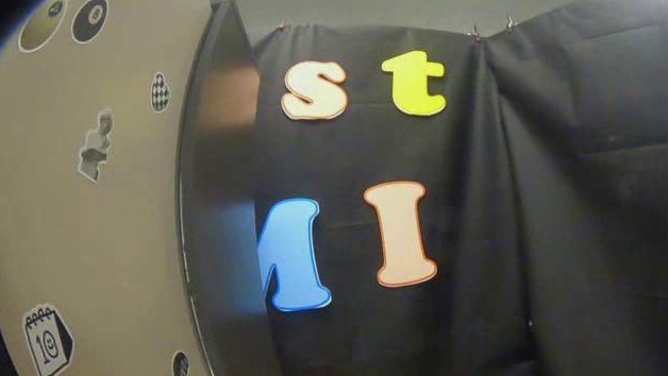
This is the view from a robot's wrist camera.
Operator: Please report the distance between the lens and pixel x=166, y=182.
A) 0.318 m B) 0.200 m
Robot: A
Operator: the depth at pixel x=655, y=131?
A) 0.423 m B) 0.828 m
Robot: A
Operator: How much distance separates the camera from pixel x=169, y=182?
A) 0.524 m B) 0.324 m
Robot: B
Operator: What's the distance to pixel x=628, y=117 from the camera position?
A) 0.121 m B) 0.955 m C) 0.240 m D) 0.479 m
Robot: D
